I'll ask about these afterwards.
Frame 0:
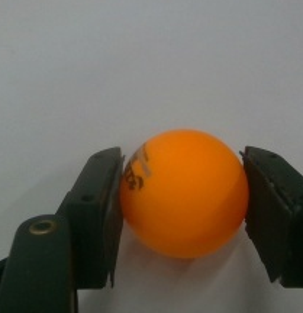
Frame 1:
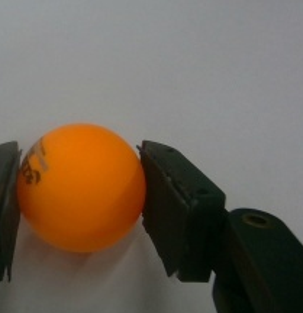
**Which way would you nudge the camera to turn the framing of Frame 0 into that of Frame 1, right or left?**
right

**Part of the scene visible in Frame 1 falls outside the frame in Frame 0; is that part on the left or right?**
right

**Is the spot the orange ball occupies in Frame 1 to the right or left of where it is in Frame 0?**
left

